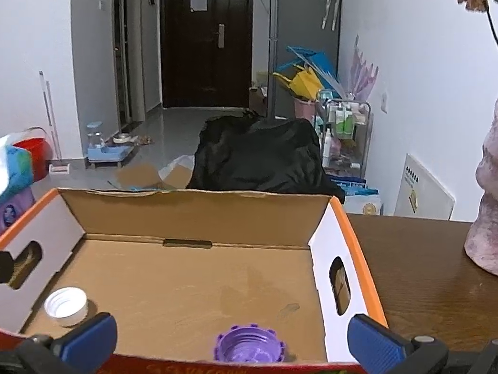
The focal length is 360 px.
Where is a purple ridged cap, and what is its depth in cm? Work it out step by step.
Position in the image: (249, 345)
Opposite edges: (216, 343), (284, 343)
Span in the image = 284 − 216 = 68 px
Physical span ≈ 5.2 cm
Depth = focal length × physical span ÷ span in the image = 360 × 5.2 ÷ 68 = 27.5 cm
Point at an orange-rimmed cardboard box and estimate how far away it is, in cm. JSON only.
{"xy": [364, 270], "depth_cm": 25.9}
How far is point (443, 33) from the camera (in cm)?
89.9
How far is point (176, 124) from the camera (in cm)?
374.5
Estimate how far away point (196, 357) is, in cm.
27.7
